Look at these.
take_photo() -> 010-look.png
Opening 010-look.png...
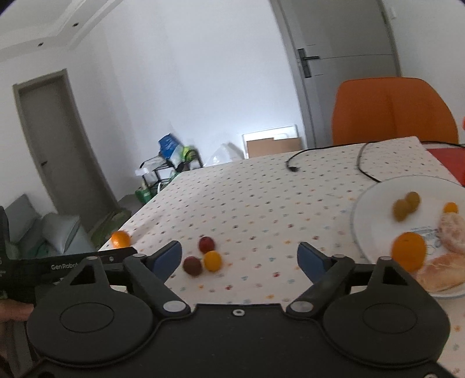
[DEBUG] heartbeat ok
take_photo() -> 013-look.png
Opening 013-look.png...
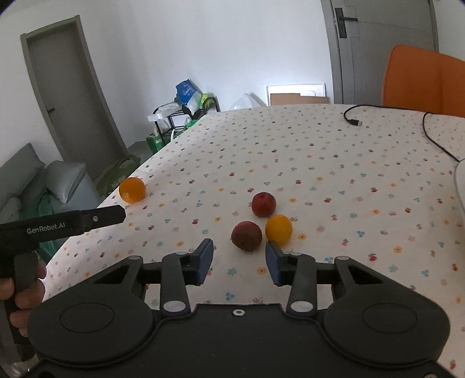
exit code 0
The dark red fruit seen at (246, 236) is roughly 2.6 cm across.
